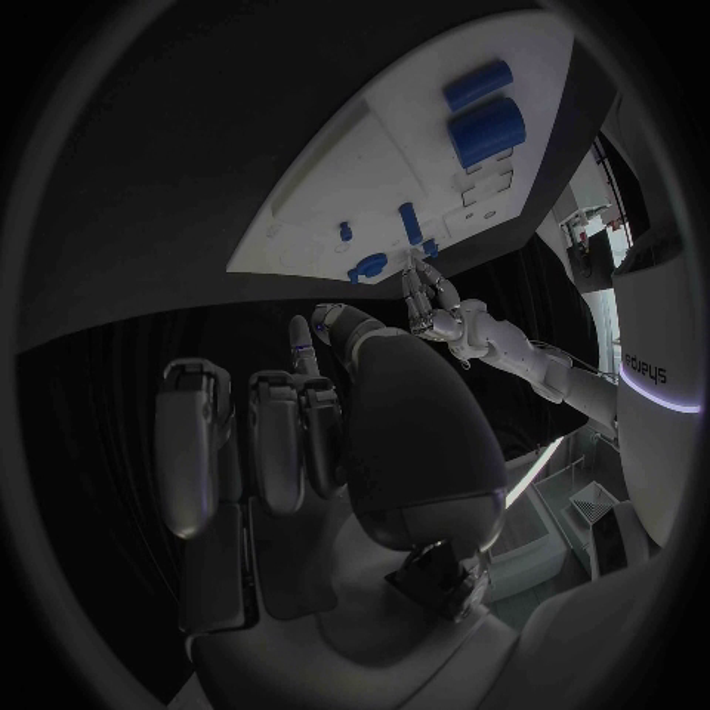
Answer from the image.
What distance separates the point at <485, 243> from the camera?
0.442 m

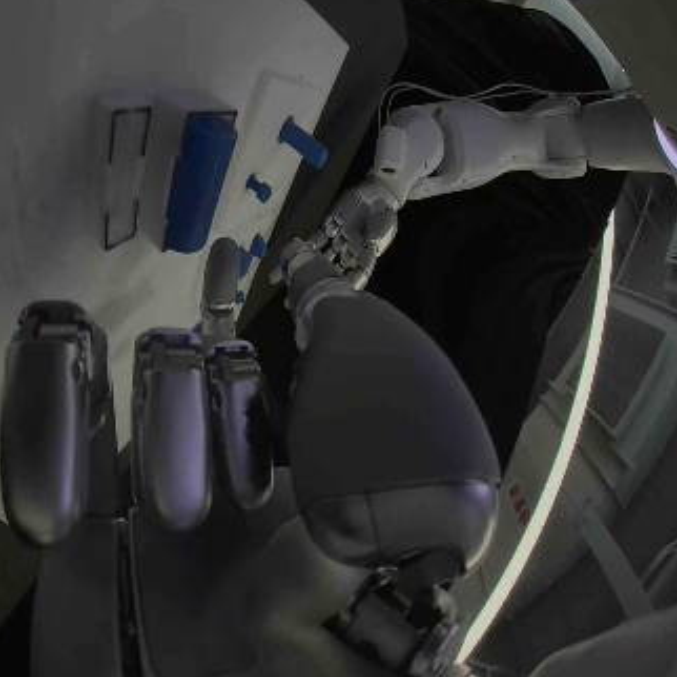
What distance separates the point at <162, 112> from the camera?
0.084 m

